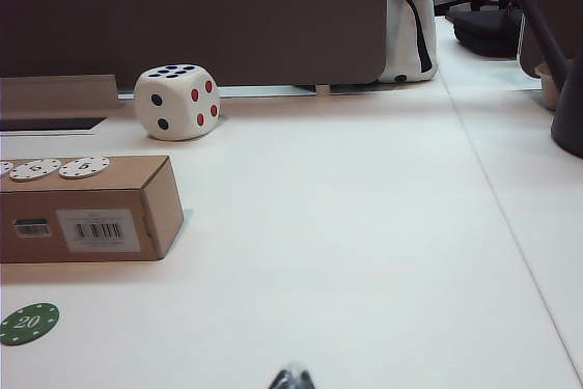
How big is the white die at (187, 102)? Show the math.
True size ≈ 11.0 cm
Opposite edges: (133, 102), (220, 102)
Size in the image = 220 − 133 = 87 px
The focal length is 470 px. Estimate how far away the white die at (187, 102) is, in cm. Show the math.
Distance from the camera = focal length × true size / size in the image = 470 × 11.0 / 87 = 59.4 cm
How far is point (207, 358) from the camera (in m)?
0.296
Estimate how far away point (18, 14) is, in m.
0.720
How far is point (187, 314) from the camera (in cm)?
33.1
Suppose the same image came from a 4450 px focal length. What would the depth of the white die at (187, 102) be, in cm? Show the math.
Distance from the camera = focal length × true size / size in the image = 4450 × 11.0 / 87 = 562.6 cm
